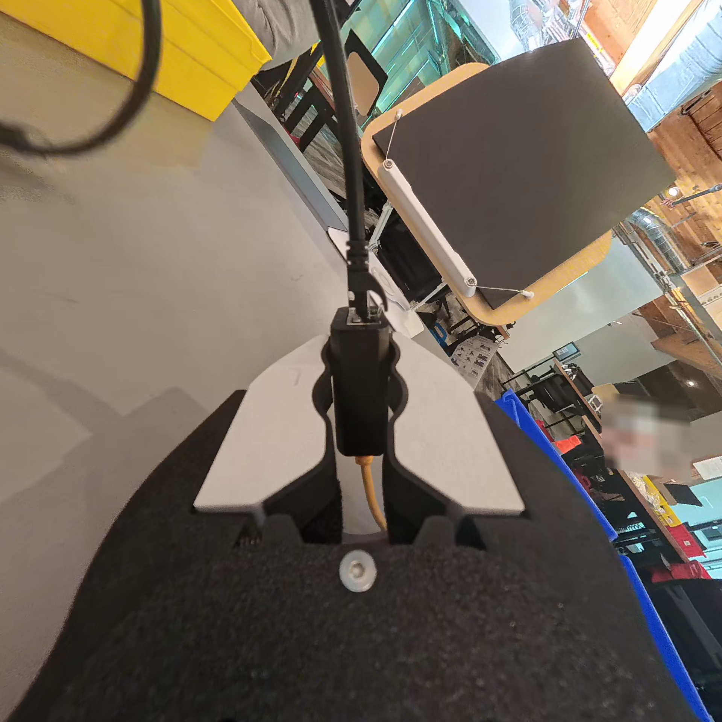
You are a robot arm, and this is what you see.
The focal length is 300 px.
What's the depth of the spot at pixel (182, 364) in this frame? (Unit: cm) 17.3
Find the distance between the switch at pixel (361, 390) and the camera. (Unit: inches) 4.4
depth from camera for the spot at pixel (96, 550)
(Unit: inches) 4.3
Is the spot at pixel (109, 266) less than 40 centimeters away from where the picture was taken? Yes
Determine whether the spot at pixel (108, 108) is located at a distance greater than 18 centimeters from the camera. Yes
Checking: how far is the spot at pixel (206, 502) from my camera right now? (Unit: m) 0.063
